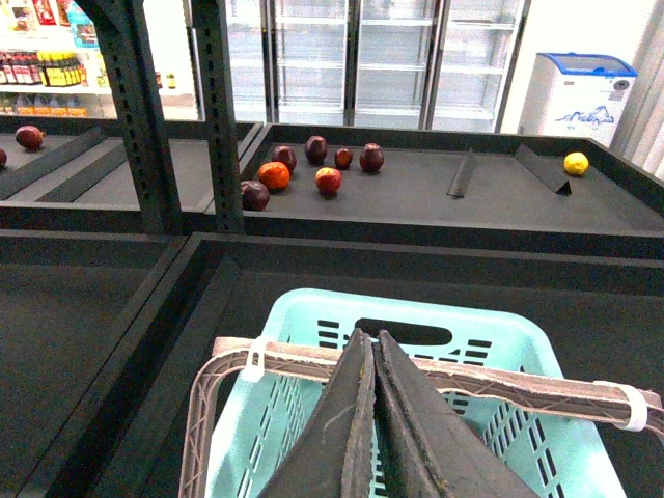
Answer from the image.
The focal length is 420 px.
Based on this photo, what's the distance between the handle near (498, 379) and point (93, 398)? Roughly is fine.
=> 49 cm
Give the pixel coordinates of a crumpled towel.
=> I can't see the crumpled towel here.
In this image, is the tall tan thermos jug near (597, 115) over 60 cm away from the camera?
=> I don't see a tall tan thermos jug.
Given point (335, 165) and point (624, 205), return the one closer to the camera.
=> Point (624, 205)
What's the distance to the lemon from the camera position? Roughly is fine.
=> 132 cm
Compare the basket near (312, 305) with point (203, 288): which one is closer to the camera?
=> The basket near (312, 305)
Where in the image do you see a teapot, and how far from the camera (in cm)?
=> I don't see a teapot.
